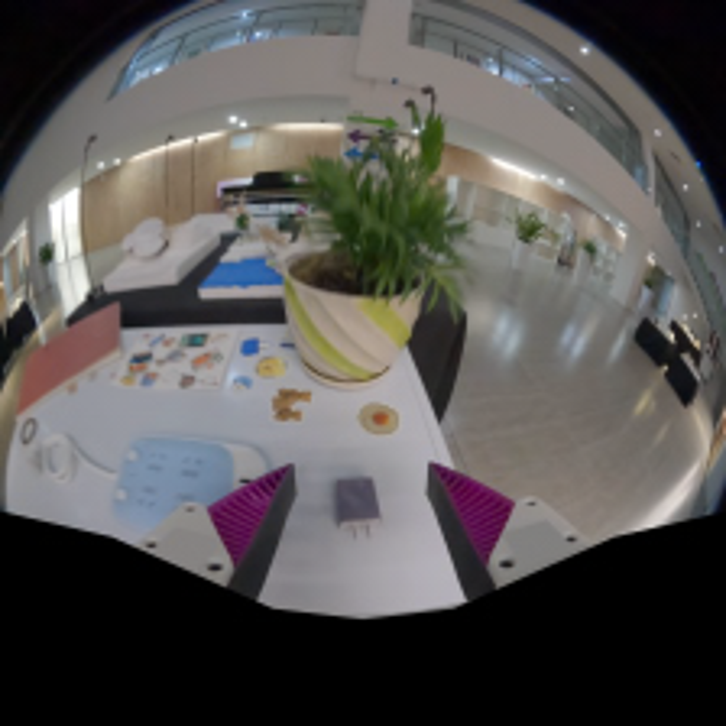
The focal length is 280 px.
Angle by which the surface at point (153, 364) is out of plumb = 89 degrees
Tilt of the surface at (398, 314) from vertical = 2 degrees
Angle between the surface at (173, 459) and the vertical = 88 degrees
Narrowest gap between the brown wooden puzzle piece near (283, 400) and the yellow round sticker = 32 mm
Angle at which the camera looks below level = 37 degrees
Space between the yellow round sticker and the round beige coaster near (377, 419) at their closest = 129 mm
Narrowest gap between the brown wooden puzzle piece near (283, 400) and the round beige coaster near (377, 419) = 71 mm
